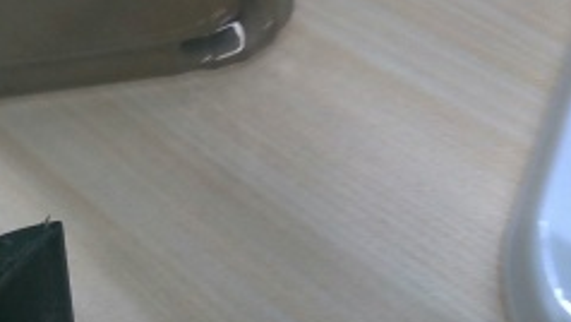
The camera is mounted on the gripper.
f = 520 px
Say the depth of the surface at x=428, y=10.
16.6 centimetres
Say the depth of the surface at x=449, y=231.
12.5 centimetres
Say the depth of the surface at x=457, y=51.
15.6 centimetres
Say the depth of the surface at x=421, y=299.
11.6 centimetres
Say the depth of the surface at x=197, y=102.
14.9 centimetres
